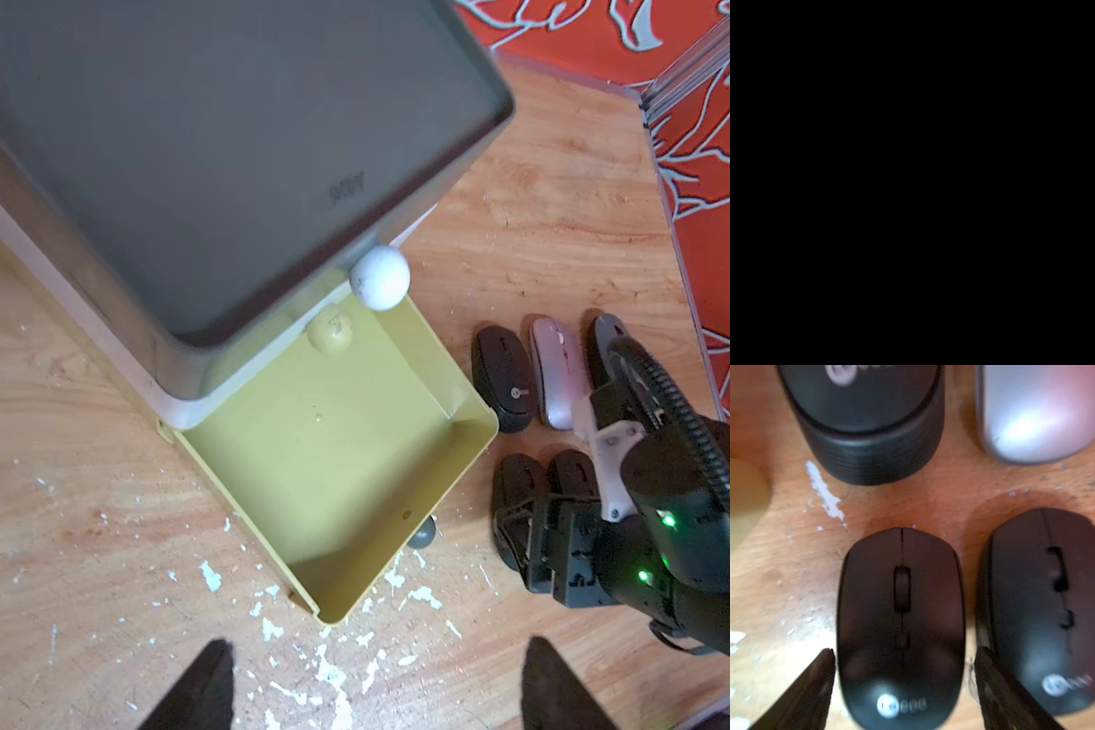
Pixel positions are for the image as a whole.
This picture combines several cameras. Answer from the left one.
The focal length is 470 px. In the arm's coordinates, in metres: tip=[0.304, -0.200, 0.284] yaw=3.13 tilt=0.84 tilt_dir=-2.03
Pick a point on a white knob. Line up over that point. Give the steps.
White knob: pixel (377, 277)
Spot straight below the gripper: (209, 572)
Gap right in the picture ≈ 0.038 m
Gap up in the picture ≈ 0.126 m
Picture right, in the arm's axes = (cos(yaw), sin(yaw)) = (cos(3.13), sin(3.13)) = (-1.000, 0.012)
Picture up, in the arm's axes = (-sin(yaw), cos(yaw)) = (-0.012, -1.000)
Move = gap right * picture right + gap up * picture up = 0.038 * (-1.000, 0.012) + 0.126 * (-0.012, -1.000) = (-0.040, -0.126) m
Goal = tip + move = (0.304, -0.200) + (-0.040, -0.126) = (0.264, -0.326) m
Length of the move = sqrt((-0.040)^2 + (-0.126)^2) = 0.132 m
Lined up already (within 0.02 m)? 0.132 >= 0.02, so no
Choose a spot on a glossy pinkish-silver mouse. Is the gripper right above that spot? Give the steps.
Glossy pinkish-silver mouse: pixel (560, 371)
Spot straight below the gripper: (209, 572)
Gap right in the picture ≈ 0.324 m
Gap up in the picture ≈ 0.173 m
Picture right, in the arm's axes = (cos(yaw), sin(yaw)) = (cos(3.13), sin(3.13)) = (-1.000, 0.012)
Picture up, in the arm's axes = (-sin(yaw), cos(yaw)) = (-0.012, -1.000)
Move = gap right * picture right + gap up * picture up = 0.324 * (-1.000, 0.012) + 0.173 * (-0.012, -1.000) = (-0.326, -0.169) m
Goal = tip + move = (0.304, -0.200) + (-0.326, -0.169) = (-0.022, -0.369) m
Length of the move = sqrt((-0.326)^2 + (-0.169)^2) = 0.367 m
Lined up (within 0.02 m)? 0.367 >= 0.02, so no
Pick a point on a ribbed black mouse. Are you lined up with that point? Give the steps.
Ribbed black mouse: pixel (504, 378)
Spot straight below the gripper: (209, 572)
Gap right in the picture ≈ 0.251 m
Gap up in the picture ≈ 0.156 m
Picture right, in the arm's axes = (cos(yaw), sin(yaw)) = (cos(3.13), sin(3.13)) = (-1.000, 0.012)
Picture up, in the arm's axes = (-sin(yaw), cos(yaw)) = (-0.012, -1.000)
Move = gap right * picture right + gap up * picture up = 0.251 * (-1.000, 0.012) + 0.156 * (-0.012, -1.000) = (-0.253, -0.153) m
Goal = tip + move = (0.304, -0.200) + (-0.253, -0.153) = (0.051, -0.353) m
Length of the move = sqrt((-0.253)^2 + (-0.153)^2) = 0.296 m
Lined up (within 0.02 m)? 0.296 >= 0.02, so no
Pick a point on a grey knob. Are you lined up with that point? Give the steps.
Grey knob: pixel (423, 531)
Spot straight below the gripper: (209, 572)
Gap right in the picture ≈ 0.152 m
Gap up in the picture ≈ 0.025 m
Picture right, in the arm's axes = (cos(yaw), sin(yaw)) = (cos(3.13), sin(3.13)) = (-1.000, 0.012)
Picture up, in the arm's axes = (-sin(yaw), cos(yaw)) = (-0.012, -1.000)
Move = gap right * picture right + gap up * picture up = 0.152 * (-1.000, 0.012) + 0.025 * (-0.012, -1.000) = (-0.152, -0.023) m
Goal = tip + move = (0.304, -0.200) + (-0.152, -0.023) = (0.152, -0.223) m
Length of the move = sqrt((-0.152)^2 + (-0.023)^2) = 0.154 m
Lined up (within 0.02 m)? 0.154 >= 0.02, so no
